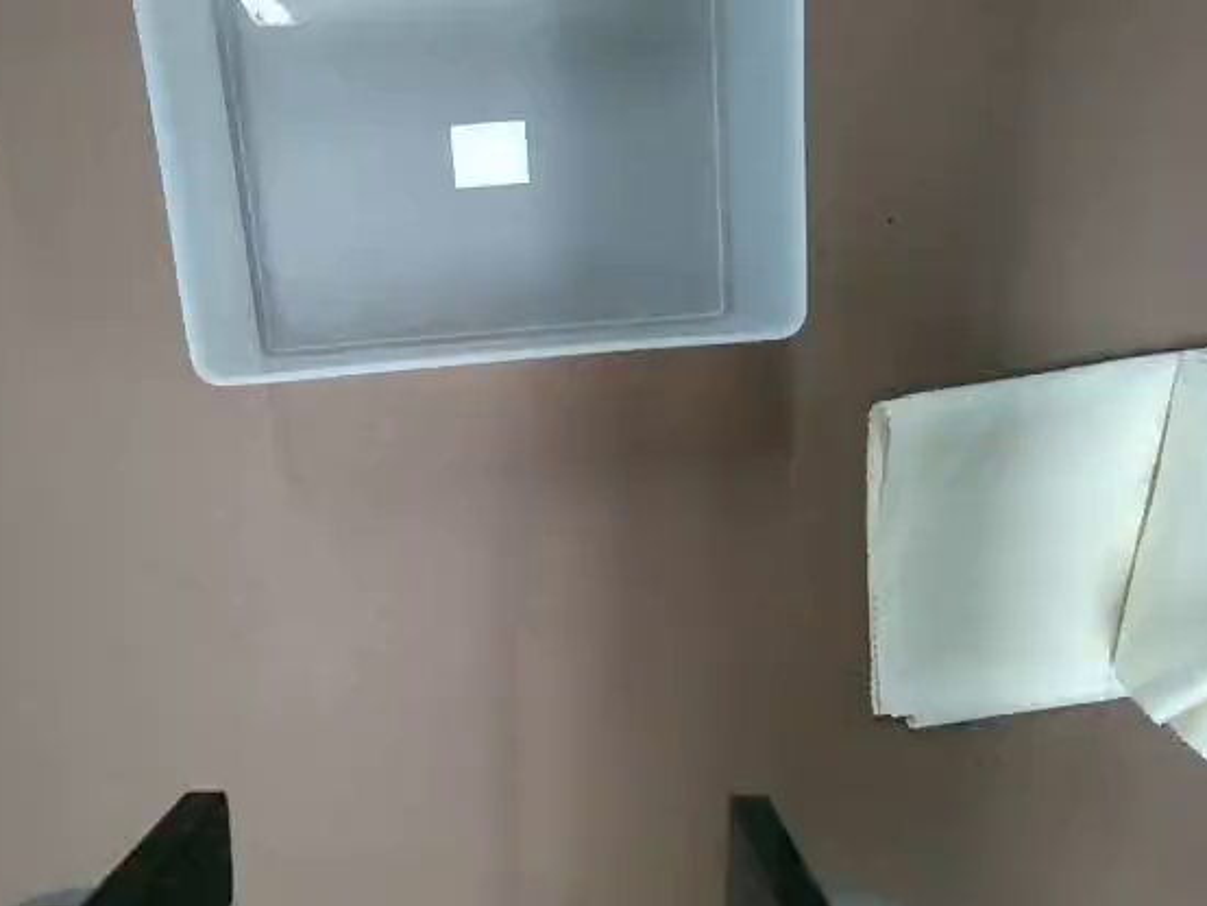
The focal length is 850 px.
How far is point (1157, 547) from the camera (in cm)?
57.5
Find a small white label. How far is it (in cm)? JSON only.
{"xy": [489, 151], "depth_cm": 51.5}
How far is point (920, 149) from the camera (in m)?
0.527
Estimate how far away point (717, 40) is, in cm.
50.7
